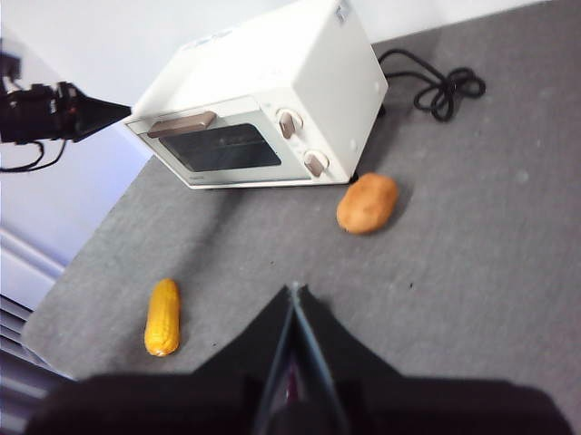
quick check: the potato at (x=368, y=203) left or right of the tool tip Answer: right
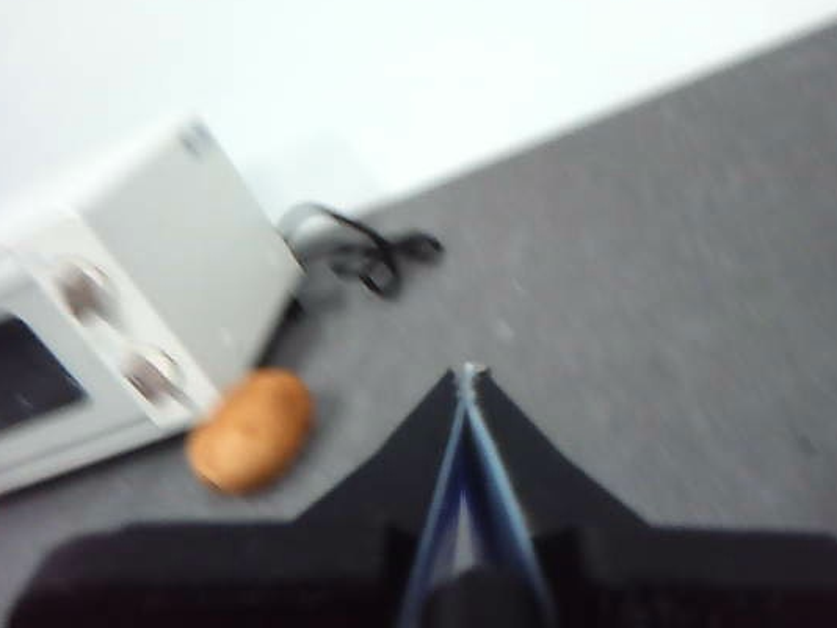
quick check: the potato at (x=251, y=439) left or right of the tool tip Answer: left
